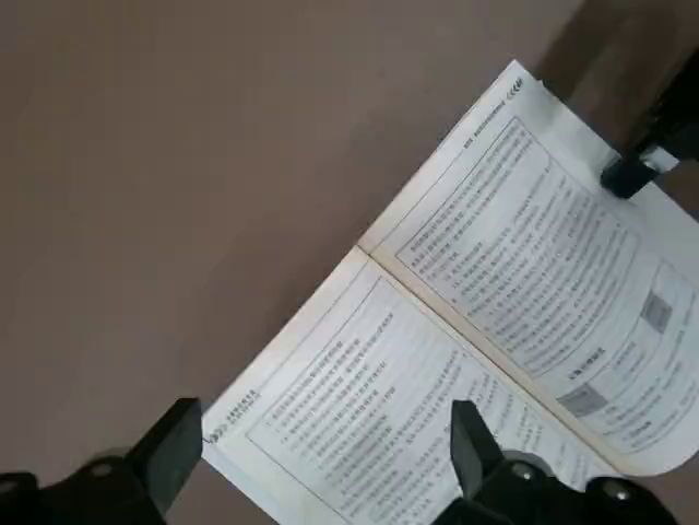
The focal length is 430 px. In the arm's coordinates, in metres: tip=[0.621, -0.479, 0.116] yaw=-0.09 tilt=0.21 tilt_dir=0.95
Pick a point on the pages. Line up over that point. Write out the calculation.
Pages: at (492, 317)
Going straight down, the gripper lands at: (323, 367)
Error right in the picture ≈ 0.101 m
Error up in the picture ≈ 0.025 m
Picture right, in the arm's axes = (cos(yaw), sin(yaw)) = (cos(-0.09), sin(-0.09)) = (0.996, -0.090)
Picture up, in the arm's axes = (-sin(yaw), cos(yaw)) = (0.090, 0.996)
Move = error right × picture right + error up × picture up = 0.101 × (0.996, -0.090) + 0.025 × (0.090, 0.996) = (0.103, 0.016) m
Target = tip + move = (0.621, -0.479) + (0.103, 0.016) = (0.724, -0.463) m
Length of the move = √(0.103² + 0.016²) = 0.104 m
Already lined up (within 0.02 m)? 0.104 ≥ 0.02, so no
